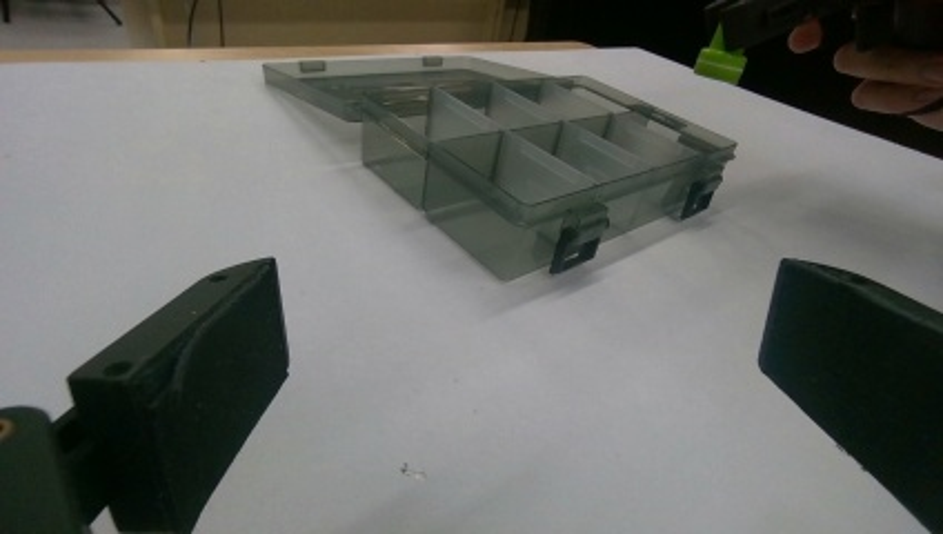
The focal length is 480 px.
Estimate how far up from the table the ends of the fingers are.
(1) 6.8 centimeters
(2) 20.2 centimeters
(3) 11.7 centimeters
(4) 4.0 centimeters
1
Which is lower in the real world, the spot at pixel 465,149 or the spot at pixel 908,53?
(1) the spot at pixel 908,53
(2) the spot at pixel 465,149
2
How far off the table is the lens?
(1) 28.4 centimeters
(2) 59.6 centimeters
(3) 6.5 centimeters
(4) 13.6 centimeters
4
